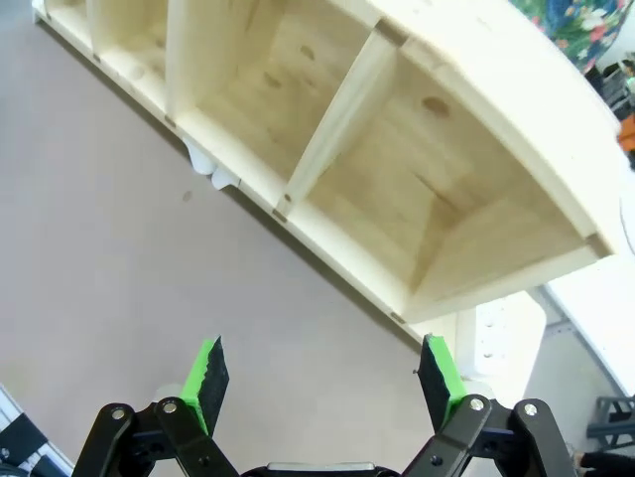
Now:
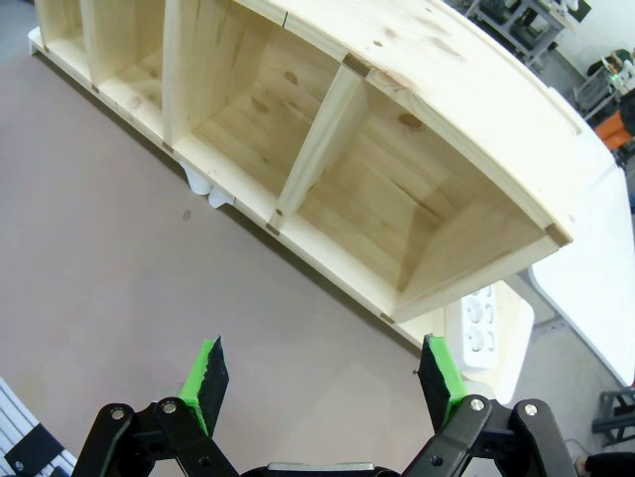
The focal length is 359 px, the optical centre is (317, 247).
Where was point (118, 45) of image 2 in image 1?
[123, 12]
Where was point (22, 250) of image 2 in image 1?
[11, 228]
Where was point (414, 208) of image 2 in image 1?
[432, 200]
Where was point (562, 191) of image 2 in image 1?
[605, 196]
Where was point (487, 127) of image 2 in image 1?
[533, 118]
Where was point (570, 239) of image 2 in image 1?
[611, 252]
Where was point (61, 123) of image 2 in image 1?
[59, 94]
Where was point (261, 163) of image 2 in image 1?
[270, 143]
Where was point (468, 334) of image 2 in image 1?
[481, 339]
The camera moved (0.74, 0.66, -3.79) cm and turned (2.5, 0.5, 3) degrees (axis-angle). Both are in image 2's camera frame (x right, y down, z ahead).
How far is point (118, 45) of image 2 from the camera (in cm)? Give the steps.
In image 1: (123, 12)
Lens distortion: too large to triangulate
Depth by eye ≈ 42.2 cm
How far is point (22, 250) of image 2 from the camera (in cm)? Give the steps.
In image 1: (11, 228)
Lens distortion: too large to triangulate
Depth by eye ≈ 38.5 cm
